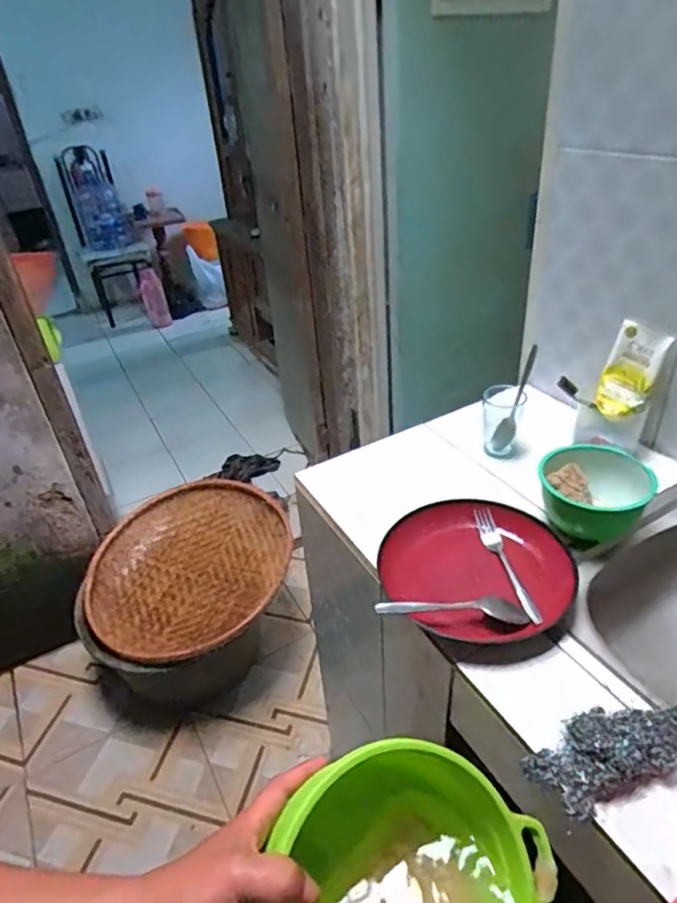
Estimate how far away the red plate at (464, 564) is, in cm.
68.0
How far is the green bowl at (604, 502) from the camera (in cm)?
73.6
